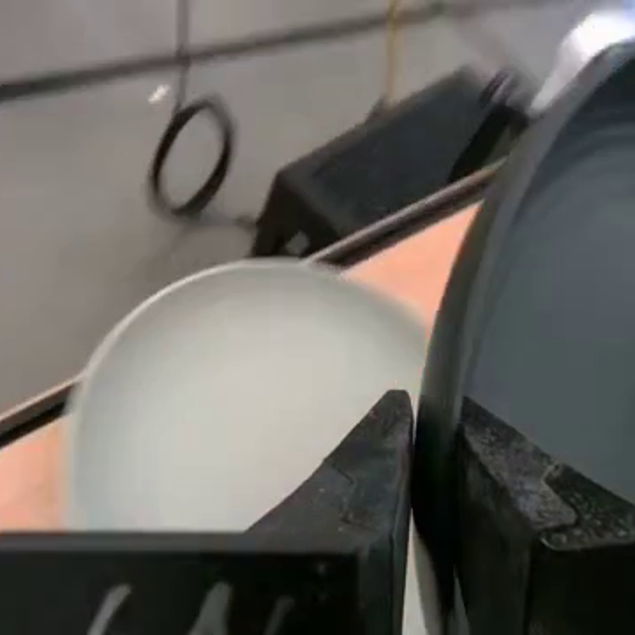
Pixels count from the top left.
remaining stroke from fingertips to the white plate seen at x=228, y=406: 6.1 inches
the white plate seen at x=228, y=406 left/right from fingers: 3.2 inches to the left
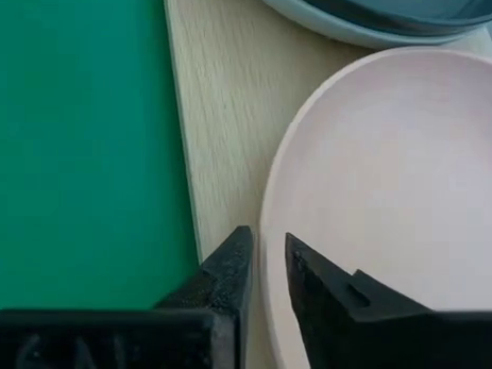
remaining stroke from fingertips to the pale pink plate seen at x=399, y=199: 2.1 inches
the pale pink plate seen at x=399, y=199 left/right from fingers: 2.7 inches to the right
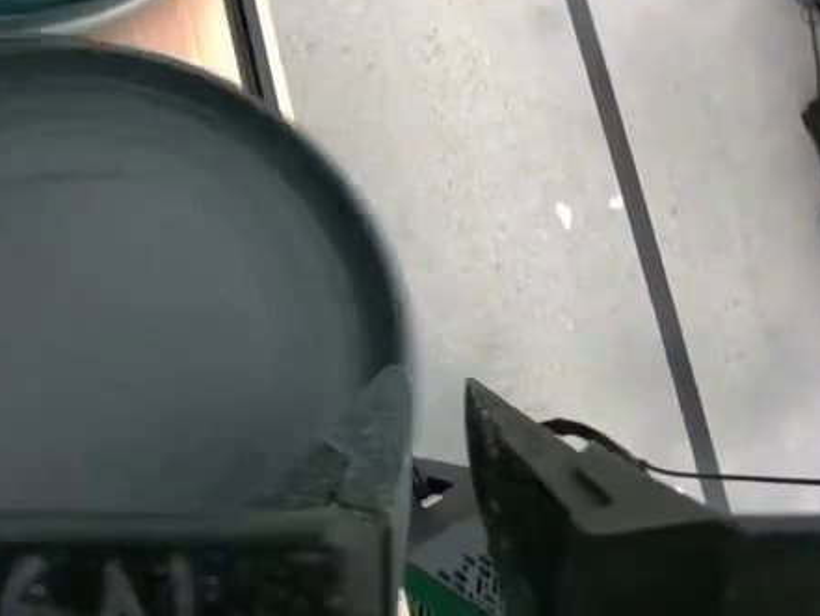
remaining stroke from fingertips to the dark grey plate seen at x=54, y=300: 3.7 inches
the dark grey plate seen at x=54, y=300 left/right from fingers: 4.7 inches to the left
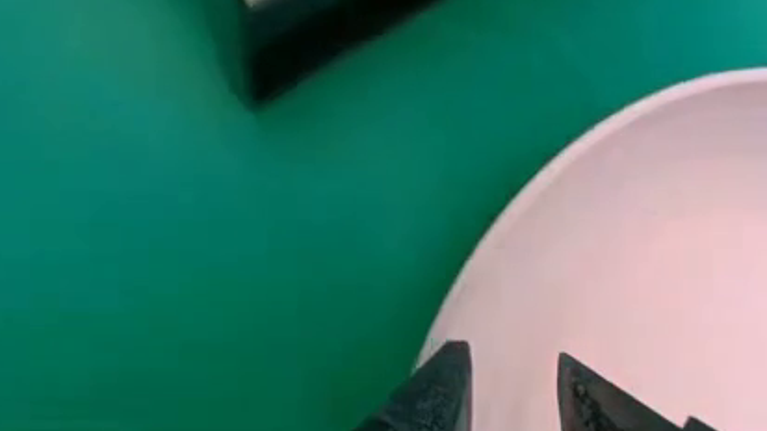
remaining stroke from fingertips to the pale pink plate seen at x=743, y=350: 1.2 inches
the pale pink plate seen at x=743, y=350 left/right from fingers: 2.4 inches to the right
